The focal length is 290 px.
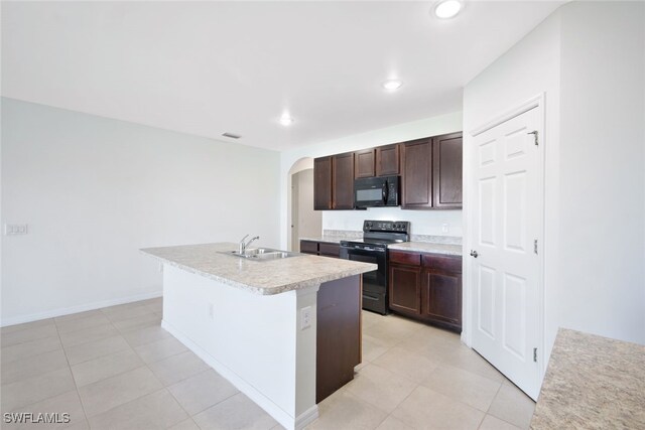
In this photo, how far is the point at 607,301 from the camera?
1704 millimetres

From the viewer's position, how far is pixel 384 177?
397 centimetres

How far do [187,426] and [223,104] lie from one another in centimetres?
303

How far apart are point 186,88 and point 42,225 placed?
243cm

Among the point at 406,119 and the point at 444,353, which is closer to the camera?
the point at 444,353

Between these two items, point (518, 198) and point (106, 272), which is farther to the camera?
point (106, 272)

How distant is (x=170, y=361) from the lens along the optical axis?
2.49 meters

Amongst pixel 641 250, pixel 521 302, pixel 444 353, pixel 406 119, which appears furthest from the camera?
pixel 406 119

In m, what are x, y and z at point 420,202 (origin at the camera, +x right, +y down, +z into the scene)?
(1.22, -0.15, 3.61)

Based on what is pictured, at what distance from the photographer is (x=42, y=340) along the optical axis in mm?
2852

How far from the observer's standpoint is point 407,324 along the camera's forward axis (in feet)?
11.0

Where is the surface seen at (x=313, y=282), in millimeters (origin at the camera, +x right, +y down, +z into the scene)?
(-48, 382, 1646)

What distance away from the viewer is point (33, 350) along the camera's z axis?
8.69 ft

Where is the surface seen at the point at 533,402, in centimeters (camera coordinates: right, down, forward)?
(141, 125, 194)

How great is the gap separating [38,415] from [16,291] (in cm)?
223

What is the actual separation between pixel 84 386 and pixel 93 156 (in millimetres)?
2835

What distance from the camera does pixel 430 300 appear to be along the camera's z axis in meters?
3.21

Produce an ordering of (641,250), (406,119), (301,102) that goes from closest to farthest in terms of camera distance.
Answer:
1. (641,250)
2. (301,102)
3. (406,119)

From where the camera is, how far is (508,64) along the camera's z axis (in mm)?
2232

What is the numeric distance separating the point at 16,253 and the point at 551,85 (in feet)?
17.2

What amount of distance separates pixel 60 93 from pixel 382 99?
3407 millimetres

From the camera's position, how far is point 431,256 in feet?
10.5

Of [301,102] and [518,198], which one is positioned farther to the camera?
[301,102]
